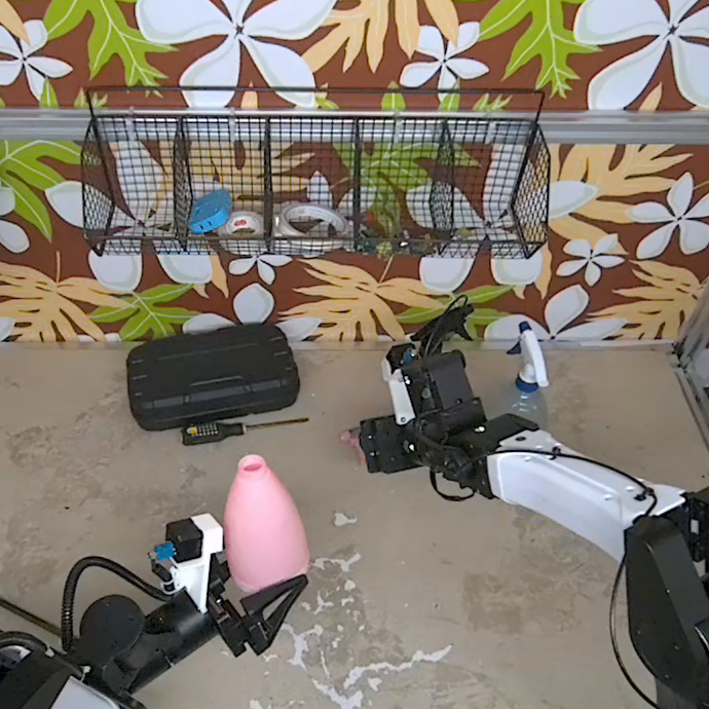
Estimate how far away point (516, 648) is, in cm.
92.0
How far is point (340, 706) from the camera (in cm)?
87.3
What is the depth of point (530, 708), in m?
0.872
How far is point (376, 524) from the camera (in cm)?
101.8
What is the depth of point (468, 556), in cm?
98.8
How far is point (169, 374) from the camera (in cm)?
111.4
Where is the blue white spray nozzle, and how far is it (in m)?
(530, 350), 0.982 m
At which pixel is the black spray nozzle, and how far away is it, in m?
(428, 338), 1.049 m
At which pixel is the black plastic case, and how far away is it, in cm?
(184, 378), 110.2 cm
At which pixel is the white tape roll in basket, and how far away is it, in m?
(306, 218), 1.001 m
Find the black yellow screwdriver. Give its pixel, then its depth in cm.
(192, 433), 109.2 cm
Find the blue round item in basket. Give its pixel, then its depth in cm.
(209, 214), 96.1 cm
